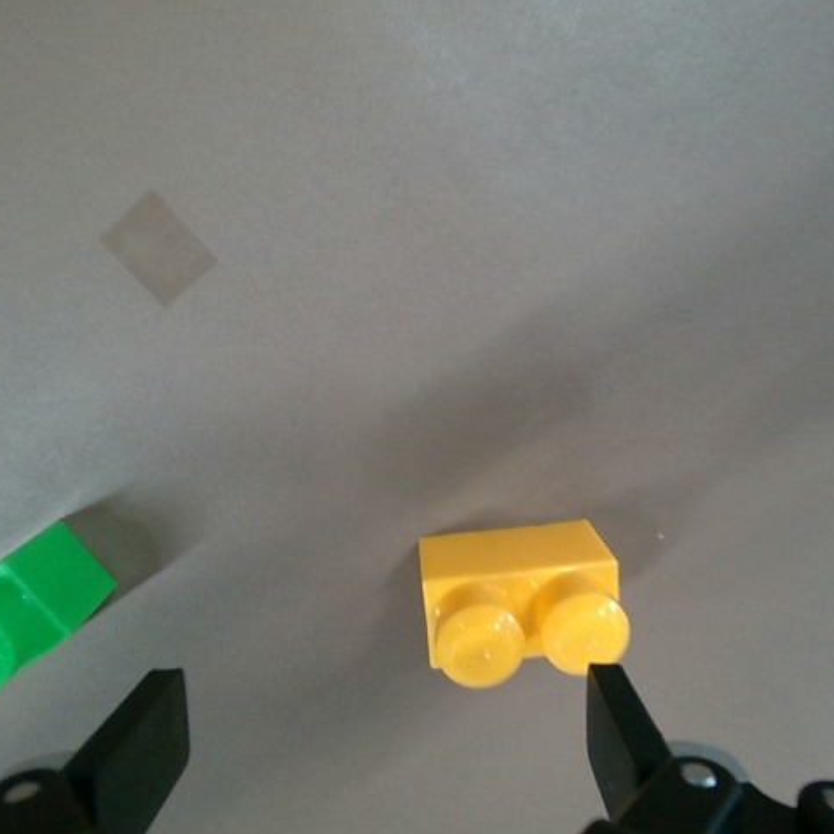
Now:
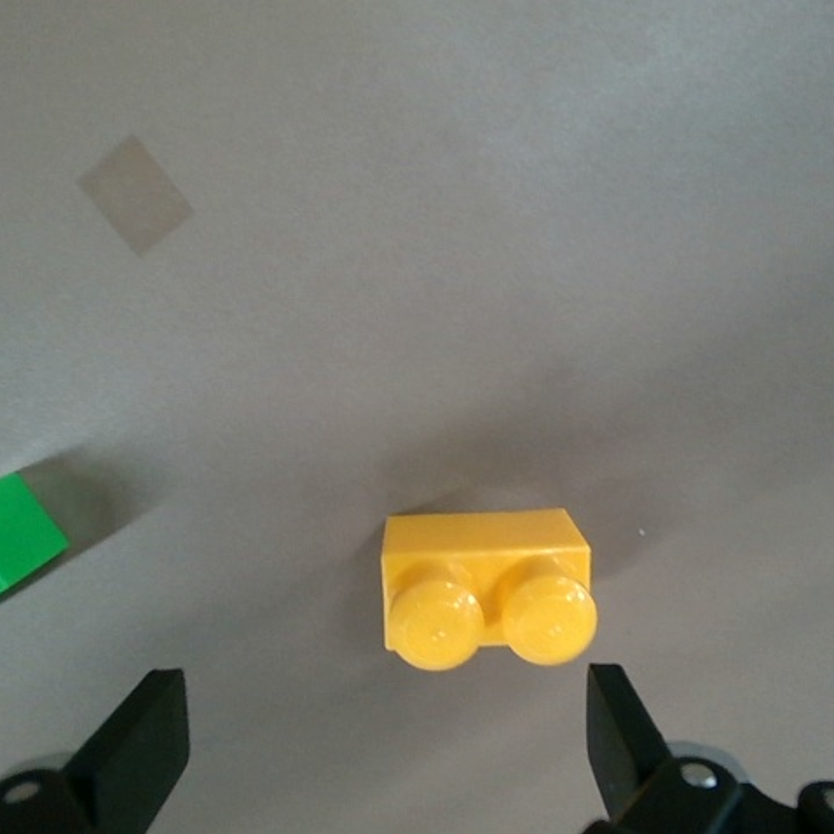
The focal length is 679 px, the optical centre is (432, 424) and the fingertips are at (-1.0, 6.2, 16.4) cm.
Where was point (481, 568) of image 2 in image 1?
[517, 588]
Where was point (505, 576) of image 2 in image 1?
[540, 594]
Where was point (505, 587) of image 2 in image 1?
[541, 605]
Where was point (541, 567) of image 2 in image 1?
[573, 584]
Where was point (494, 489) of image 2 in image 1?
[519, 504]
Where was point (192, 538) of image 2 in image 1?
[234, 570]
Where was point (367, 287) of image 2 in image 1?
[387, 322]
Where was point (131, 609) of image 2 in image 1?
[181, 641]
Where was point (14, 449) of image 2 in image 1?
[58, 498]
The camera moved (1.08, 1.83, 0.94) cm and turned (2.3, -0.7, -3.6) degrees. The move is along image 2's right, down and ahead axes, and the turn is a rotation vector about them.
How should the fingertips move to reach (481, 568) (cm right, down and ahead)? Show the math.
Match in image 1: (517, 588)
Lens distortion: small
With the camera's turn undone = (517, 588) rotated by (-2.3, 0.7, 3.6) degrees = (515, 623)
Shift in y = 623 − 568 = 55 px
Pixels from centre = 623 − 424 = 199 px
Depth = (focal length × move down − pixels from centre × move ahead) / shift = (679 × 1.83 − 199 × 0.94) / 55 = (1242.57 − 187.06) / 55 = 1055.51 / 55 = 19.2 cm
Right of the camera = (x − centre x) × depth / focal length = (481 − 432) × 19.2 / 679 = 1.4 cm
Down from the camera = (y − centre y) × depth / focal length = (568 − 424) × 19.2 / 679 = 4.1 cm
Offset = (right, down, depth) − fingertips = (1.4, 4.1, 19.2) − (-1.0, 6.2, 16.4) = (2.4, -2.1, 2.8) cm
Between the fingers? no
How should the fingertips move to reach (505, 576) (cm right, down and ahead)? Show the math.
Match in image 1: (540, 594)
Lens distortion: small
With the camera's turn undone = (540, 594) rotated by (-2.3, 0.7, 3.6) degrees = (538, 630)
Shift in y = 630 − 576 = 54 px
Pixels from centre = 630 − 424 = 206 px
Depth = (focal length × move down − pixels from centre × move ahead) / shift = (679 × 1.83 − 206 × 0.94) / 54 = (1242.57 − 193.64) / 54 = 1048.93 / 54 = 19.4 cm
Right of the camera = (x − centre x) × depth / focal length = (505 − 432) × 19.4 / 679 = 2.1 cm
Down from the camera = (y − centre y) × depth / focal length = (576 − 424) × 19.4 / 679 = 4.3 cm
Offset = (right, down, depth) − fingertips = (2.1, 4.3, 19.4) − (-1.0, 6.2, 16.4) = (3.1, -1.9, 3.0) cm
Between the fingers? no
